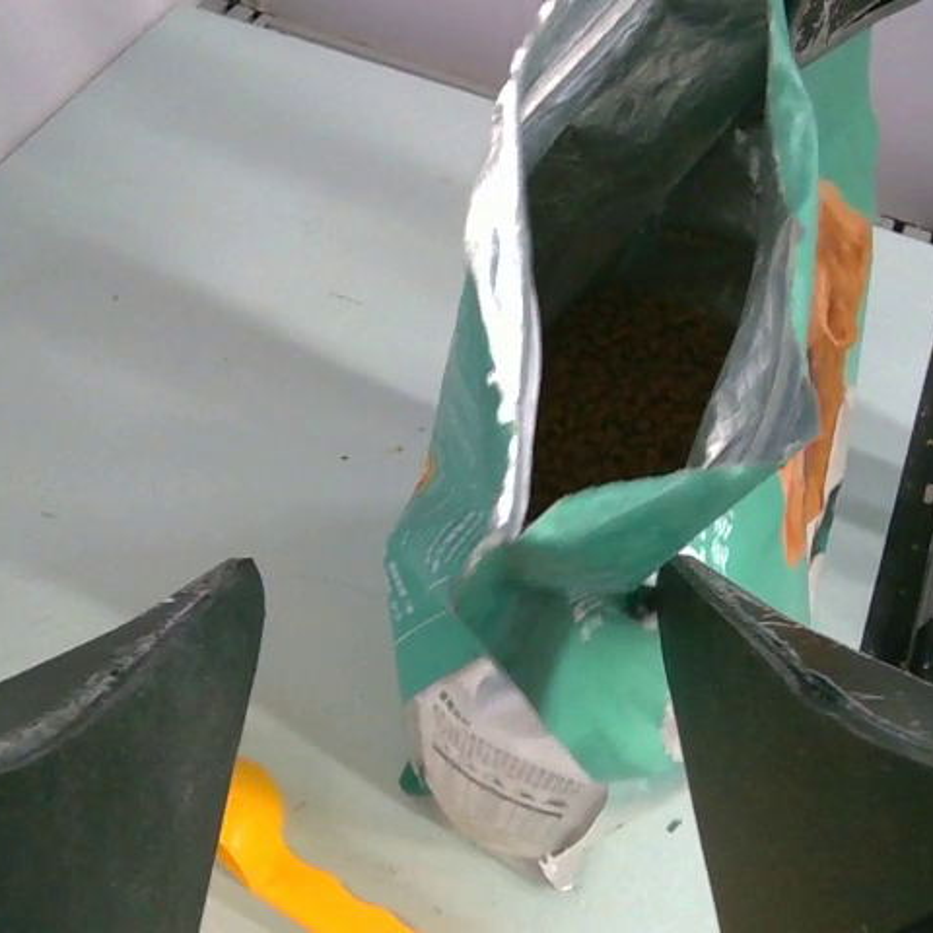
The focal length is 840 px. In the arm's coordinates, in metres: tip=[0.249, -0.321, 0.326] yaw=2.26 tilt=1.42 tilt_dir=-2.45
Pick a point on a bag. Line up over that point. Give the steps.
Bag: pixel (549, 685)
Going straight down, the gripper lands at: (461, 832)
Offset right in the image ≈ 0.017 m
Offset up in the image ≈ -0.014 m (measured parallel to the ground, though from here the point appears above the landing spot)
Image right, in the arm's axes = (cos(yaw), sin(yaw)) = (cos(2.26), sin(2.26)) = (-0.636, 0.772)
Image up, in the arm's axes = (-sin(yaw), cos(yaw)) = (-0.772, -0.636)
Move = offset right · image right + offset up · image up = 0.017 · (-0.636, 0.772) + (-0.014) · (-0.772, -0.636) = (0.000, 0.022) m
Target = tip + move = (0.249, -0.321) + (0.000, 0.022) = (0.249, -0.299) m
Distance to move = √(0.000² + 0.022²) = 0.022 m
Already lined up (within 0.02 m)? 0.022 ≥ 0.02, so no
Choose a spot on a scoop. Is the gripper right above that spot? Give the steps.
Scoop: pixel (286, 883)
Going straight down, the gripper lands at: (461, 832)
Offset right in the image ≈ -0.080 m
Offset up in the image ≈ -0.026 m
Image right, in the arm's axes = (cos(yaw), sin(yaw)) = (cos(2.26), sin(2.26)) = (-0.636, 0.772)
Image up, in the arm's axes = (-sin(yaw), cos(yaw)) = (-0.772, -0.636)
Move = offset right · image right + offset up · image up = -0.080 · (-0.636, 0.772) + (-0.026) · (-0.772, -0.636) = (0.071, -0.045) m
Target = tip + move = (0.249, -0.321) + (0.071, -0.045) = (0.320, -0.366) m
Distance to move = √(0.071² + (-0.045)²) = 0.084 m
Lined up (within 0.02 m)? 0.084 ≥ 0.02, so no
